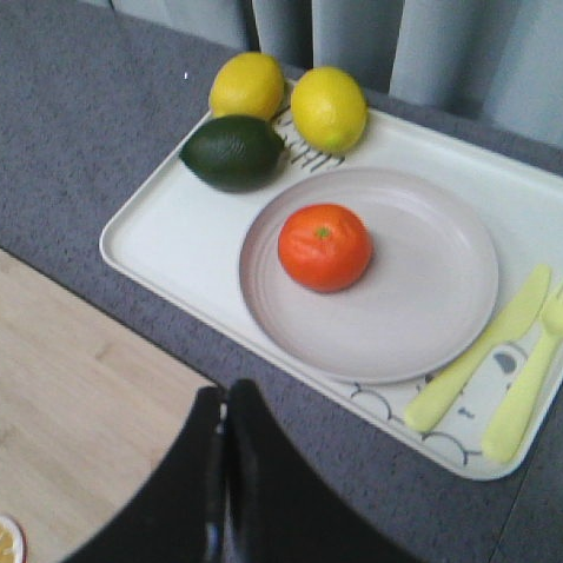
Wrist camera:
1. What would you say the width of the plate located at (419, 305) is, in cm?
19.7 cm
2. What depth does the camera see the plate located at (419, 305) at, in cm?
45.4 cm
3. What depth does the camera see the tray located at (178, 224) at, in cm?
52.8 cm
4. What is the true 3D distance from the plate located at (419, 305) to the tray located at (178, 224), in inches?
8.6 in
